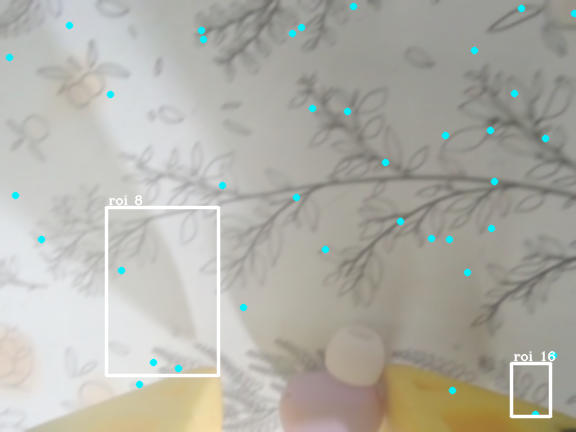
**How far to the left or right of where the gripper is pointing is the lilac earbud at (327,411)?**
0.5 centimetres right

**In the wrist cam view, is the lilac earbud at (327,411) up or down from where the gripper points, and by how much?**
0.1 centimetres down

